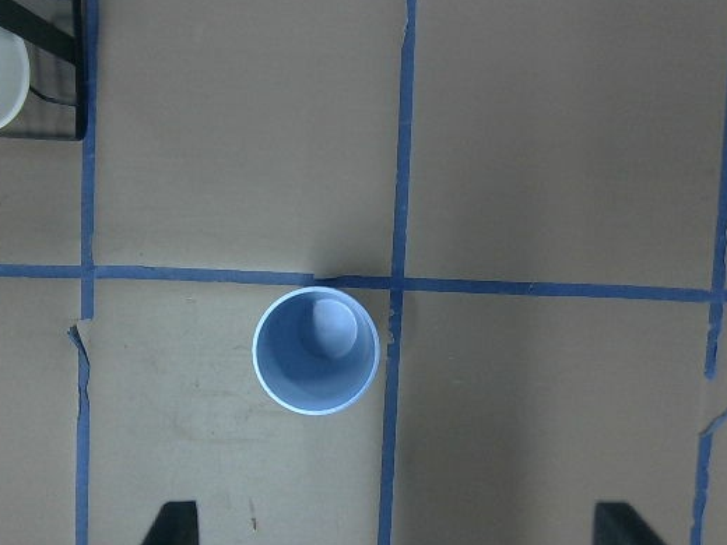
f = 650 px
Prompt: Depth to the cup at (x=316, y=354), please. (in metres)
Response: roughly 0.500 metres

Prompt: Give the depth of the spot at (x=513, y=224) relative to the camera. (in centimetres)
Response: roughly 49.8 centimetres

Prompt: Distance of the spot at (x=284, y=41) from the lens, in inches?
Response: roughly 19.4 inches

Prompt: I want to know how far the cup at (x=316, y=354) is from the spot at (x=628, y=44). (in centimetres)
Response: roughly 33.0 centimetres

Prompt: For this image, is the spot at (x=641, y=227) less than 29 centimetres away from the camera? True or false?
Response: false

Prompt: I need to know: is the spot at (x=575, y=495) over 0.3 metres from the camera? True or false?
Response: true

